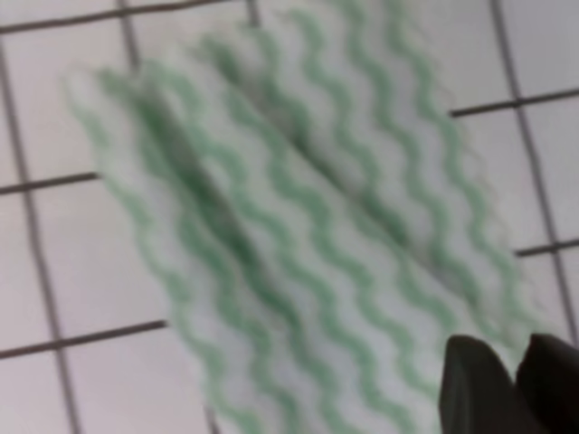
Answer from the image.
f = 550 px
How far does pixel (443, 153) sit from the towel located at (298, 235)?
roughly 6.2 cm
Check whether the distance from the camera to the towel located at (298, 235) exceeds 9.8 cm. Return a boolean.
true
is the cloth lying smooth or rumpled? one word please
rumpled
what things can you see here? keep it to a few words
striped cloth, tiled surface, dark gripper tips
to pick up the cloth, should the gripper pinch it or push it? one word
pinch
